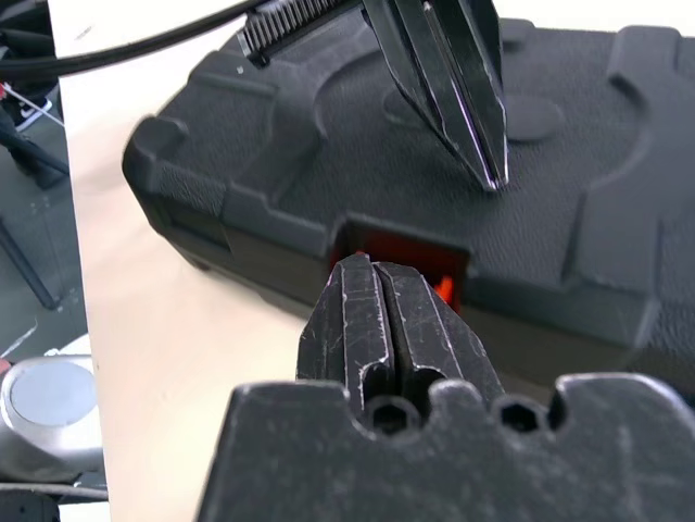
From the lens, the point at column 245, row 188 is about 0.14 meters away.
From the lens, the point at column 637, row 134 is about 0.13 meters away.
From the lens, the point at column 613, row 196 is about 0.11 meters away.
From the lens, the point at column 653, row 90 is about 0.14 meters away.
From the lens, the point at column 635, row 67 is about 0.15 meters away.
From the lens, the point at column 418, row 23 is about 0.11 meters away.
